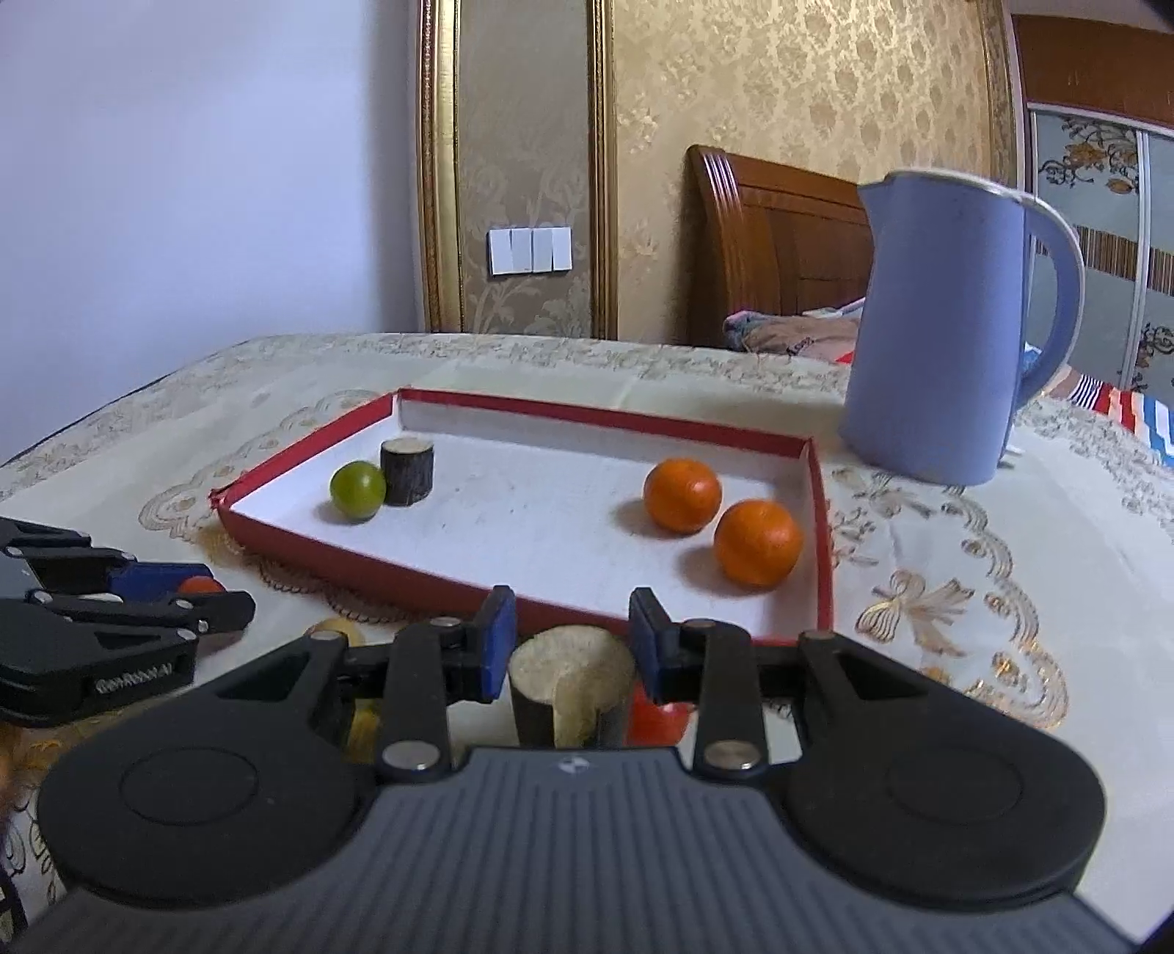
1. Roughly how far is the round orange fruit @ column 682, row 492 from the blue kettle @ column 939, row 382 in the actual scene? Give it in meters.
roughly 0.223 m
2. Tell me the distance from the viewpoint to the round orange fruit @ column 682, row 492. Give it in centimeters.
I'd say 28.5 cm.
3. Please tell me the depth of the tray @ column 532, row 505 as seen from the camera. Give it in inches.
Roughly 12.8 in.
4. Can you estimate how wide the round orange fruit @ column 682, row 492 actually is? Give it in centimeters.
That'd be about 4.3 cm.
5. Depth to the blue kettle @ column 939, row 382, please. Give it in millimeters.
326 mm or so.
